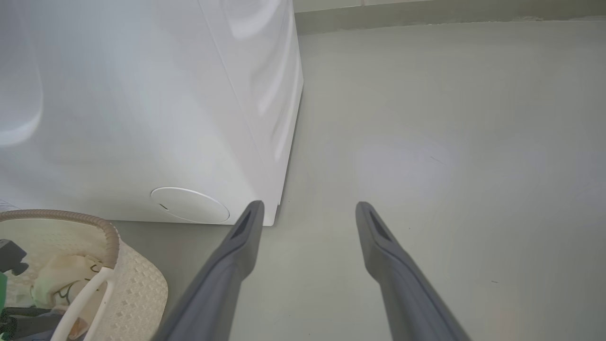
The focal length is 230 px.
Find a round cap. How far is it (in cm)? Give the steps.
Position in the image: (190, 205)
Opposite edges: (150, 194), (229, 216)
Span in pixels = sqrt((229 - 150)^2 + (216 - 194)^2) = 82 px
True span ≈ 10.6 cm
Depth = focal length * true span / span in pixels = 230 * 10.6 / 82 = 29.7 cm
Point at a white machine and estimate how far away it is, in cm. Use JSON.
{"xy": [142, 118], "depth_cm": 19.2}
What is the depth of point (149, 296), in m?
0.284
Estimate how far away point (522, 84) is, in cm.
49.8
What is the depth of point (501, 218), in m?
0.327
